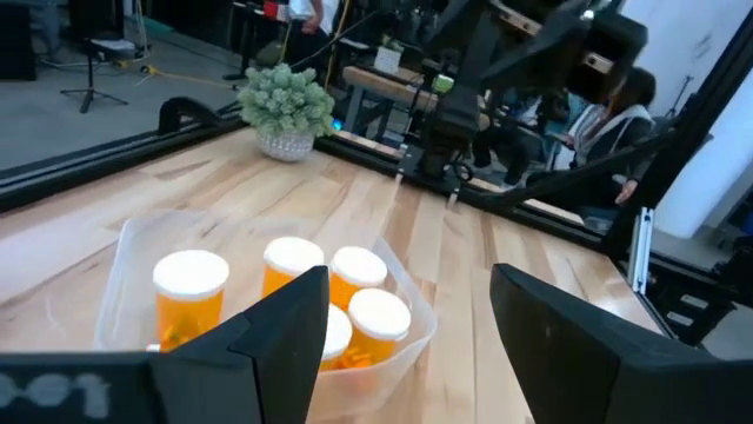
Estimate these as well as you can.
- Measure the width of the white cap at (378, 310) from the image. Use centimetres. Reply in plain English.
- Close to 4.4 cm.
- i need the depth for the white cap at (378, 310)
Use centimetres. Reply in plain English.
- The white cap at (378, 310) sits about 26.8 cm away.
